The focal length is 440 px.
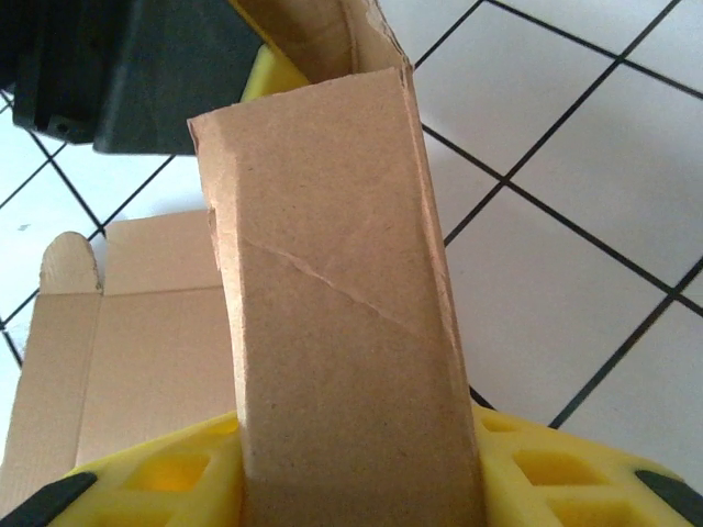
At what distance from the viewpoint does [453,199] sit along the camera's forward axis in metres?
0.25

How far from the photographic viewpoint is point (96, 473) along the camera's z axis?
0.07 m

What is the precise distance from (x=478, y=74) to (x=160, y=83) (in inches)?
8.57

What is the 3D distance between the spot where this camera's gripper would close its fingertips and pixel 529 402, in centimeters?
14.4

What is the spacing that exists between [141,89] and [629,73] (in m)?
0.26

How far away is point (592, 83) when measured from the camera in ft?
0.82

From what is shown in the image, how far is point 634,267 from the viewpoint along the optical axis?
0.698ft

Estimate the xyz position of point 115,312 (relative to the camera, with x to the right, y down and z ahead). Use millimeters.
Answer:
(-152, 29, 279)

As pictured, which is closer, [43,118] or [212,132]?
[212,132]

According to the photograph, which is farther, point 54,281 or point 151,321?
point 54,281

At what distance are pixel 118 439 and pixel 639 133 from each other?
1.119 feet

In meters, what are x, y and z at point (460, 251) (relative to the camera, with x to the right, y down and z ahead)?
(0.060, -0.009, 0.239)

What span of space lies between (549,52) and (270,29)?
0.21 m

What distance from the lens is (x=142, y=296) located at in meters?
0.28

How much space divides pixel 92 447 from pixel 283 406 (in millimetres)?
247

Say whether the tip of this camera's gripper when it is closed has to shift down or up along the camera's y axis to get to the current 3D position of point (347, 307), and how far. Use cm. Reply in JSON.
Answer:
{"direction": "up", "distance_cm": 2.8}

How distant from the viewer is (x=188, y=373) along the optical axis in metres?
0.26

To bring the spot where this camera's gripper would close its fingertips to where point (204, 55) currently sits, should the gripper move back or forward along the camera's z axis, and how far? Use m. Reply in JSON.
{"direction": "forward", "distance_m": 0.021}

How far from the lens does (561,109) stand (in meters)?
0.25

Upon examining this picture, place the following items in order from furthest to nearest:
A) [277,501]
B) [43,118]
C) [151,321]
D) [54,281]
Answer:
[54,281]
[151,321]
[43,118]
[277,501]

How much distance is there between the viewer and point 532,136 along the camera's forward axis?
25.0 cm

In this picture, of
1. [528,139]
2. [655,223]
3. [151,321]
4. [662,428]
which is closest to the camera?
[662,428]

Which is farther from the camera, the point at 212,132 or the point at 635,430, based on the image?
the point at 635,430

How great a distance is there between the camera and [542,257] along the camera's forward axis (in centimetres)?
22.6

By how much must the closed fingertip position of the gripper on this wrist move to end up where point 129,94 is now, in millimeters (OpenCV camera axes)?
(-62, -81, 23)

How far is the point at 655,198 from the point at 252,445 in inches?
9.35

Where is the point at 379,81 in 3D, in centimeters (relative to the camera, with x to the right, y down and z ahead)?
(0.6, -3.7, 8.6)
